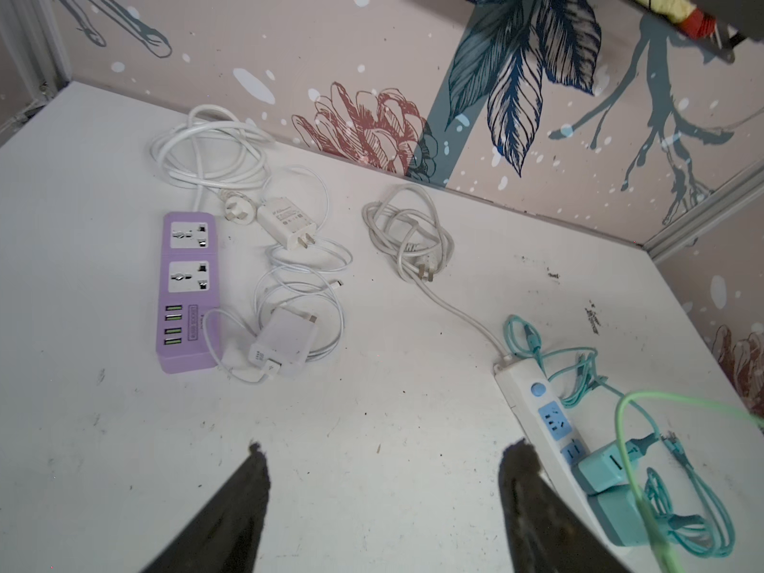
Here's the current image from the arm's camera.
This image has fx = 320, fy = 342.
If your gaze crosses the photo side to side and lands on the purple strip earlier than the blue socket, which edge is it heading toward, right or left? right
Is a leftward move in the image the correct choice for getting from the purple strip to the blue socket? no
